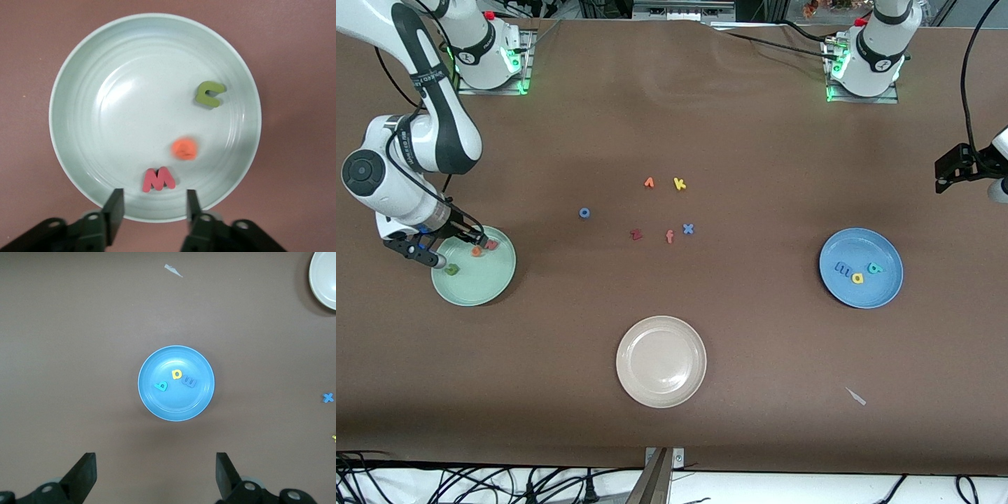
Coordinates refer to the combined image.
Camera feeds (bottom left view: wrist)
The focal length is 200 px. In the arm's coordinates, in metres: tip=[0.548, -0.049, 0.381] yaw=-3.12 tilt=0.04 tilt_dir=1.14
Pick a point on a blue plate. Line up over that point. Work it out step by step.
Blue plate: pixel (157, 404)
Going straight down, the gripper lands at: (168, 385)
Offset right in the image ≈ -0.030 m
Offset up in the image ≈ -0.050 m
Image right, in the arm's axes = (cos(yaw), sin(yaw)) = (cos(-3.12), sin(-3.12)) = (-1.000, -0.022)
Image up, in the arm's axes = (-sin(yaw), cos(yaw)) = (0.022, -1.000)
Move = offset right · image right + offset up · image up = -0.030 · (-1.000, -0.022) + (-0.050) · (0.022, -1.000) = (0.029, 0.051) m
Goal = tip + move = (0.548, -0.049) + (0.029, 0.051) = (0.577, 0.002) m
Length of the move = √(0.029² + 0.051²) = 0.059 m
Lined up before moving (within 0.02 m)? 0.059 ≥ 0.02, so no
